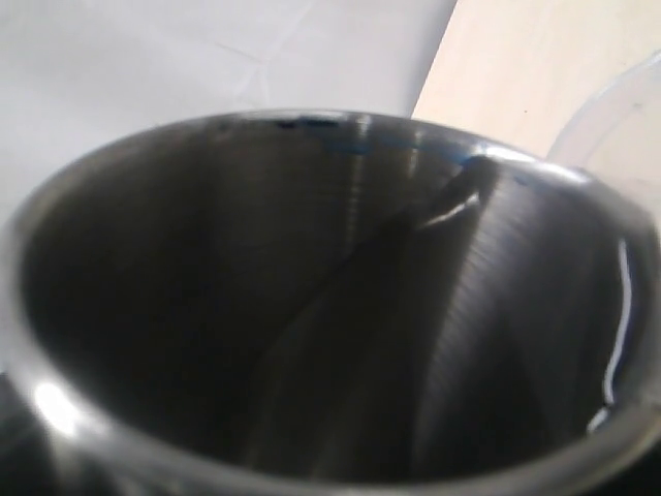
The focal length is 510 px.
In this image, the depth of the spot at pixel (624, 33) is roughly 385 mm.
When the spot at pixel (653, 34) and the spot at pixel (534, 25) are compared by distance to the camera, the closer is the spot at pixel (653, 34).
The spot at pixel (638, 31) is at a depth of 374 mm.
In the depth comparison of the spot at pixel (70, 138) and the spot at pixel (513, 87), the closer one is the spot at pixel (70, 138).
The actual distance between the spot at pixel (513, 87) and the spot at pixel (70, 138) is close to 382 mm.
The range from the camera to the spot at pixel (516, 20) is 519 mm.
